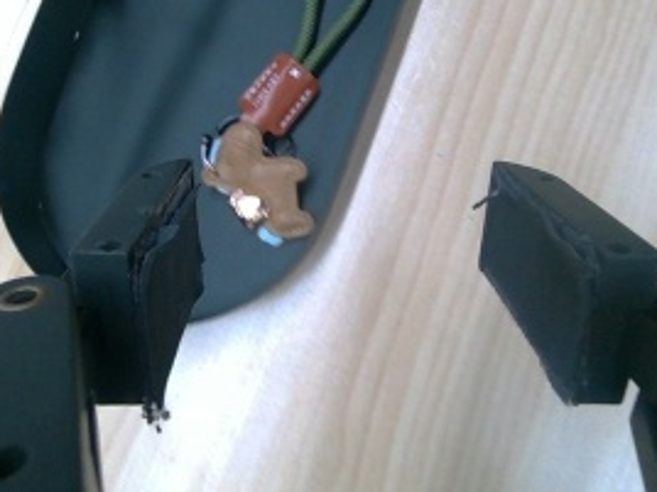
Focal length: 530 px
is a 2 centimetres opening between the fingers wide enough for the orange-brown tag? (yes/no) No.
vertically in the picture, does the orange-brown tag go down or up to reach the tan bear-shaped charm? down
